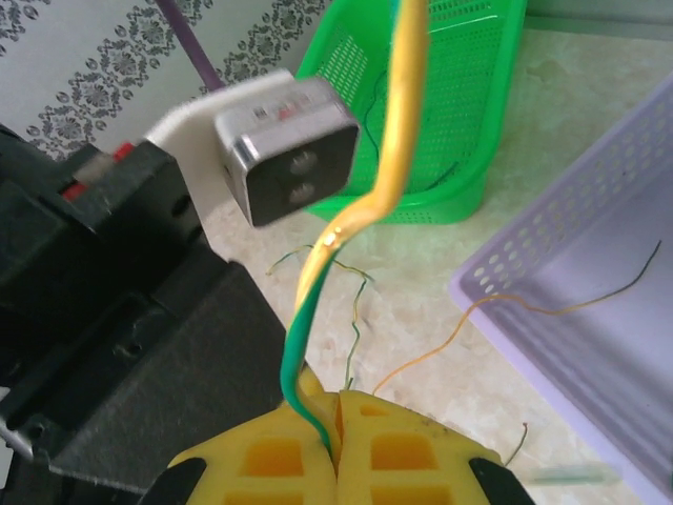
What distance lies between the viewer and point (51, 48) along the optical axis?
523 millimetres

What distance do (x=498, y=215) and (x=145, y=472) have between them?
0.384 meters

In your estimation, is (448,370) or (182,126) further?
(448,370)

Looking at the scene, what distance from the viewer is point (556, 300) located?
33.8cm

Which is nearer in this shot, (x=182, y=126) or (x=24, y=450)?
(x=24, y=450)

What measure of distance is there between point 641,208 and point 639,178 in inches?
1.01

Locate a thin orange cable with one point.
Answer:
(526, 310)

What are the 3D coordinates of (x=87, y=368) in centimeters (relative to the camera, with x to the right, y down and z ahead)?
(-5.9, 2.7, 9.8)

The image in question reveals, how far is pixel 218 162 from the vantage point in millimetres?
136

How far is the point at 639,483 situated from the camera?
0.205 meters

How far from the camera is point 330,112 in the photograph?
0.415ft

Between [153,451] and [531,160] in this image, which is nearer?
[153,451]

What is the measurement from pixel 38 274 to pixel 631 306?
36.4 cm

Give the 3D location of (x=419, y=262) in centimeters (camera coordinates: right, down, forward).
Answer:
(8.4, 0.6, 42.5)

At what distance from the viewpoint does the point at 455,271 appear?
1.010ft

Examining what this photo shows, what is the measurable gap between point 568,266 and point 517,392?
11.3cm

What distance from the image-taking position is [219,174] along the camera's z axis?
0.460 ft

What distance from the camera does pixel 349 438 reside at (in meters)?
0.070
